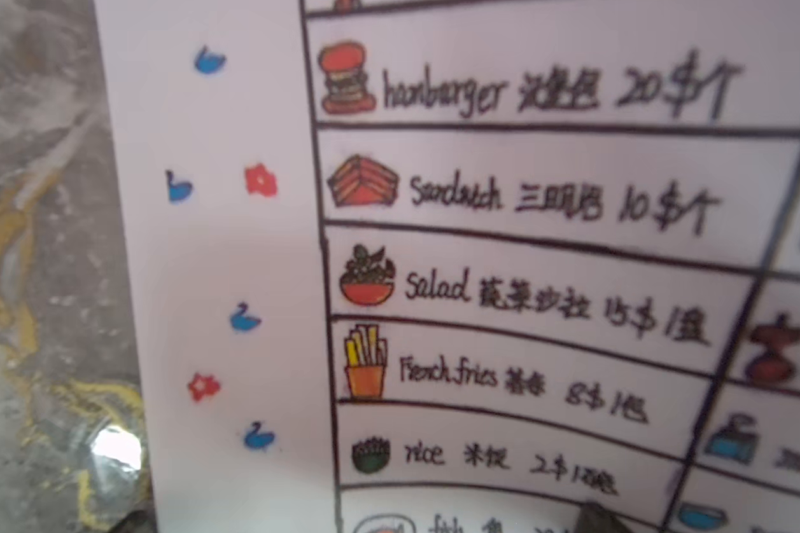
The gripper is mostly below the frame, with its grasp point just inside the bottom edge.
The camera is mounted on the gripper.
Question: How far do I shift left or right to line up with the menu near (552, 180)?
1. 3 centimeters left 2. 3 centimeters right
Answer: 2

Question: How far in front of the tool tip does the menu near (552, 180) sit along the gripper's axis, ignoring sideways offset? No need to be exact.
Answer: 1 centimeter

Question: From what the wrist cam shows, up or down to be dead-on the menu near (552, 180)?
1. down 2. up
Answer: 2

